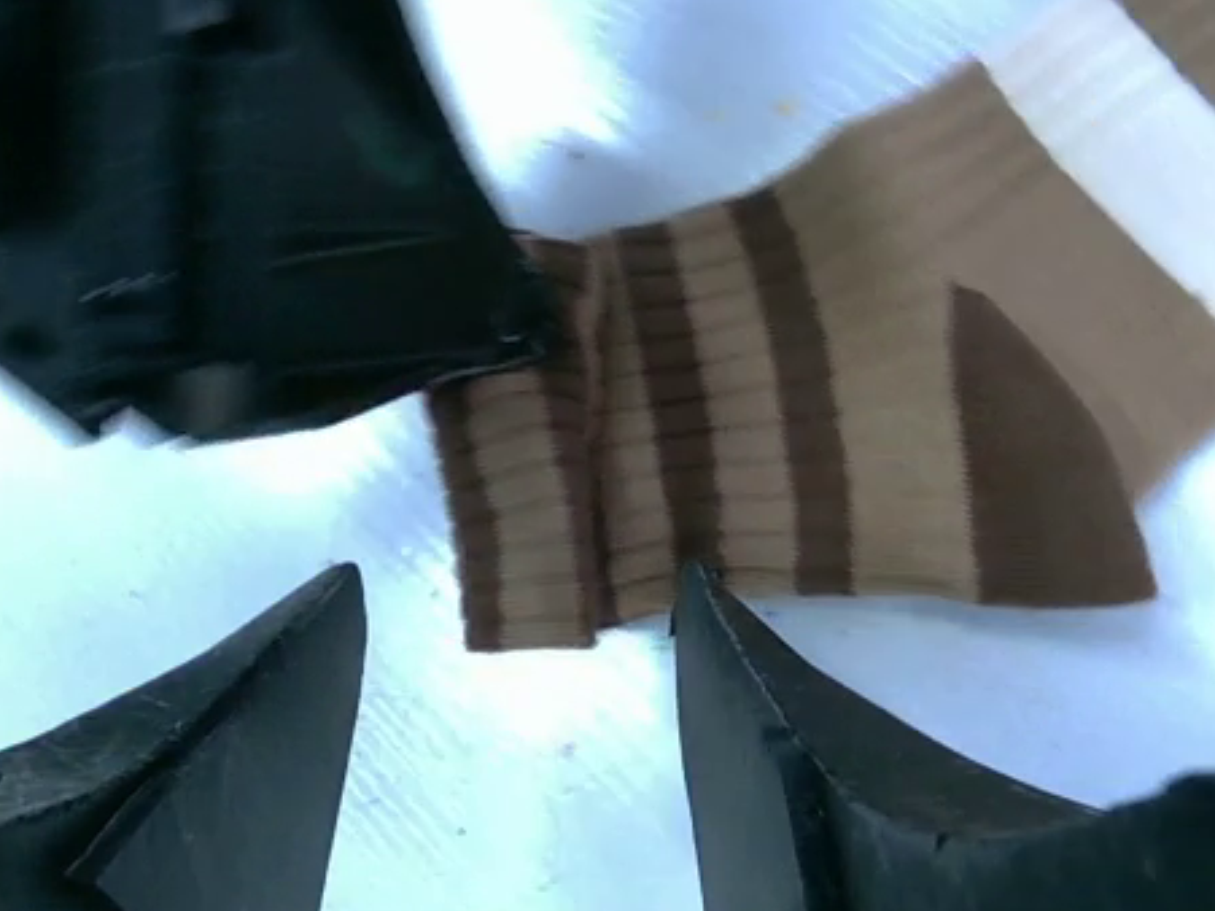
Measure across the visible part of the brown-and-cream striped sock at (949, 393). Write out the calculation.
Real span ≈ 8.8 cm
Endpoints: (820, 152), (1064, 605)
Span in the image = √((1064 - 820)² + (605 - 152)²) = 515 px
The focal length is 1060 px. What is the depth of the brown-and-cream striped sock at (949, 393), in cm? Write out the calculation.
Depth = focal length · real span / span in the image = 1060 · 8.8 / 515 = 18.1 cm
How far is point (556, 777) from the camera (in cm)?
21.4
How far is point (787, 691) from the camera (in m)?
0.099
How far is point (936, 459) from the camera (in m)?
0.180
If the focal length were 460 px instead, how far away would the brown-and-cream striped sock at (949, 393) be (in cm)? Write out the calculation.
Depth = focal length · real span / span in the image = 460 · 8.8 / 515 = 7.9 cm
